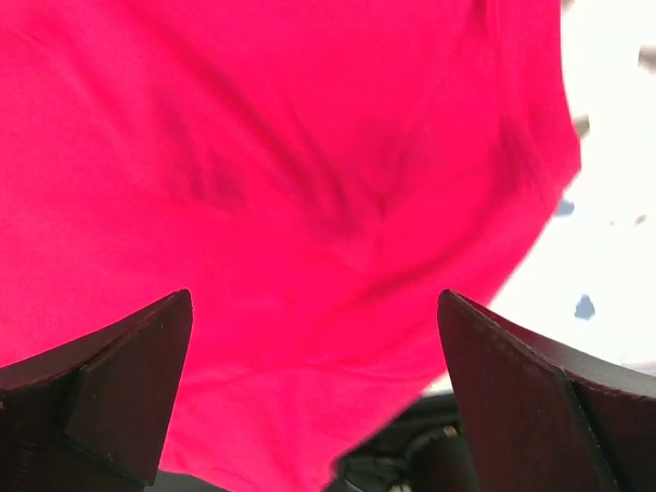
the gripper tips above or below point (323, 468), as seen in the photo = above
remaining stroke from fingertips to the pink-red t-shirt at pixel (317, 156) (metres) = 0.085
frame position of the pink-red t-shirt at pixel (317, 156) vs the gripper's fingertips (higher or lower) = higher
